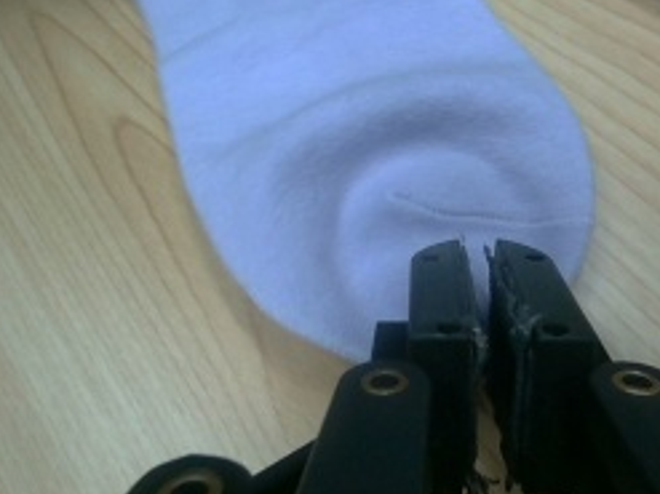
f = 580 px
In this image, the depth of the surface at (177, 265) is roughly 12.9 cm.
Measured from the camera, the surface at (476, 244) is 10.0 cm away.
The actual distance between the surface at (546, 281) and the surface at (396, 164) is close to 3.9 cm.
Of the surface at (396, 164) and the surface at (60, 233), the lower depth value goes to the surface at (396, 164).
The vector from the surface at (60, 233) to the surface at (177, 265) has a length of 3.0 cm.
